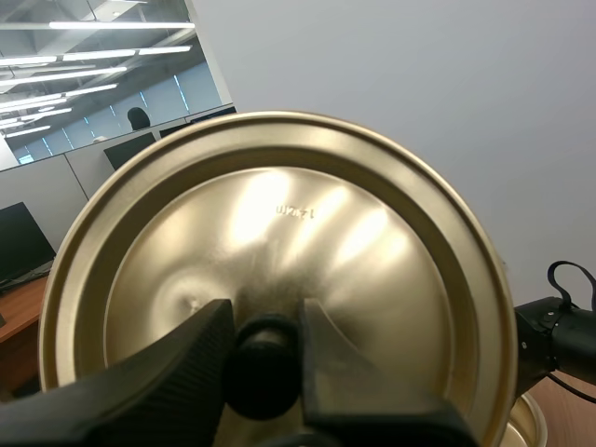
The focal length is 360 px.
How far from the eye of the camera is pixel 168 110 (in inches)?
169.16

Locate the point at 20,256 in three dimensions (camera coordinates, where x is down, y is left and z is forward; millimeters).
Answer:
(180, 1501, 1896)

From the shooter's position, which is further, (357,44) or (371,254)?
(357,44)

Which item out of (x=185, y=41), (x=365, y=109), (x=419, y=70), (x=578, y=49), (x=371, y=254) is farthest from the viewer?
(x=185, y=41)

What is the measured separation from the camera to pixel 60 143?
14.226 feet

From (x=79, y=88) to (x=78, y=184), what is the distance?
2.949 meters

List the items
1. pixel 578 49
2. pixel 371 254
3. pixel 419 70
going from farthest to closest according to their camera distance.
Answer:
1. pixel 419 70
2. pixel 578 49
3. pixel 371 254

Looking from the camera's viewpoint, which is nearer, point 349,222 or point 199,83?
point 349,222

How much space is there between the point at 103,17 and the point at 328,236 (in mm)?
4625

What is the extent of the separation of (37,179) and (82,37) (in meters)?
2.965

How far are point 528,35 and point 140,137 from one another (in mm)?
2070

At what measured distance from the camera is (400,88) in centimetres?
52.0

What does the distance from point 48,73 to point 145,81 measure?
3.337 feet

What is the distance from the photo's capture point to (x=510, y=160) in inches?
19.65

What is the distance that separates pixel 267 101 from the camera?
24.76 inches

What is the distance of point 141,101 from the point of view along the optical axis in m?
4.269

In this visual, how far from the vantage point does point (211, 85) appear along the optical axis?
414.6 cm

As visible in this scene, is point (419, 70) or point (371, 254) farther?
point (419, 70)

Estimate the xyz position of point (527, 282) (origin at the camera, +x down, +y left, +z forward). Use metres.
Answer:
(0.096, -0.356, 0.573)

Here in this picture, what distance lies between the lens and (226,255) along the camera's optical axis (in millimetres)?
145

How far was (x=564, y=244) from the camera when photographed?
0.521 m

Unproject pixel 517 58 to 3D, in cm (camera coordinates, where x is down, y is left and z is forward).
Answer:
(-20.5, -26.4, 44.5)

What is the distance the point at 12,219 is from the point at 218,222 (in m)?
2.266
